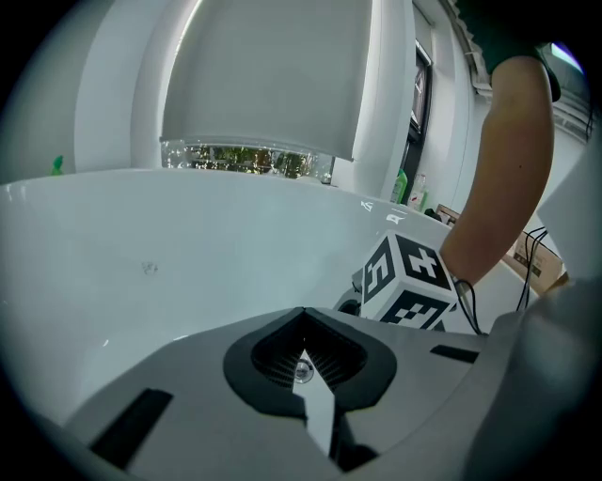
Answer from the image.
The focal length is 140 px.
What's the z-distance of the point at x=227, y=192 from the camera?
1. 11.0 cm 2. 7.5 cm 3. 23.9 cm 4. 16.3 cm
3.

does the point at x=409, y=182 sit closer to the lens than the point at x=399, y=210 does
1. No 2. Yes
1.

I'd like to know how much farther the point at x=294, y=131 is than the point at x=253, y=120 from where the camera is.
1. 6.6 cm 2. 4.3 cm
1.

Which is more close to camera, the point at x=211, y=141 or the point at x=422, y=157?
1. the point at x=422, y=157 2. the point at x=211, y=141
2.

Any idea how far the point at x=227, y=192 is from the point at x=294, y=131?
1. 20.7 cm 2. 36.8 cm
2.

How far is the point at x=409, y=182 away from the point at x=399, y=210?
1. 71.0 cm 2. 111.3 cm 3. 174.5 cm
2.

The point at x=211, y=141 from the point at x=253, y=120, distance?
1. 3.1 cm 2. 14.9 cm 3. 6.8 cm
2.

